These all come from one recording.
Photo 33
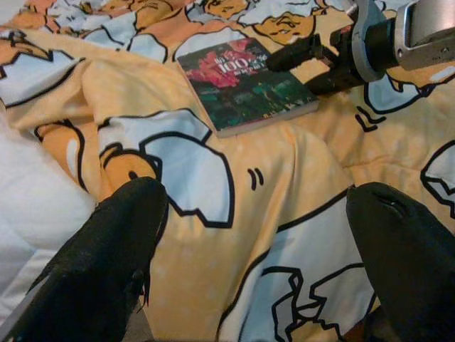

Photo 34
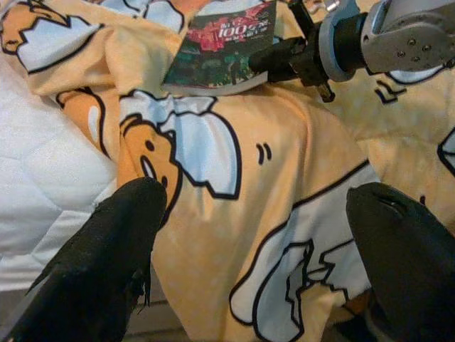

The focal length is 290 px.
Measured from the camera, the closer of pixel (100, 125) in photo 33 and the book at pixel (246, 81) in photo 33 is pixel (100, 125) in photo 33.
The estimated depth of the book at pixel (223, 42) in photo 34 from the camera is 0.422 meters.
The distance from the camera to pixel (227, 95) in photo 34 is 0.354 meters.
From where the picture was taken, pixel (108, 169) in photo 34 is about 0.345 meters away.
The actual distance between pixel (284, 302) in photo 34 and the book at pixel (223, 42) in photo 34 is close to 0.362 meters.
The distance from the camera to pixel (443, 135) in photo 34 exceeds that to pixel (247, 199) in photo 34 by 0.049 meters.
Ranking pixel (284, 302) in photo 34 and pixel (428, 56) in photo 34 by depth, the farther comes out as pixel (284, 302) in photo 34.
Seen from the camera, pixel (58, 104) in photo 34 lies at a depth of 0.398 meters.
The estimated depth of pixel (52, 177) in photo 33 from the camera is 0.352 meters.
